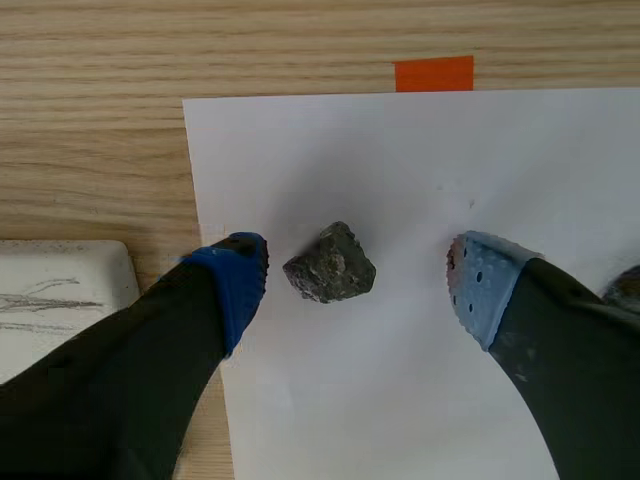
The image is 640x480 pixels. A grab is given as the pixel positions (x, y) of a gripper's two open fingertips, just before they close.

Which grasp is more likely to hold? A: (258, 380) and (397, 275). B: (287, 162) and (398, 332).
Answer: B

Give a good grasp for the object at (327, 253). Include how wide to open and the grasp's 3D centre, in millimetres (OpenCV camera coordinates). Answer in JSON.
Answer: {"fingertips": [[248, 252], [411, 277]], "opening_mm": 49, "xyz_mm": [2, 5, 118]}

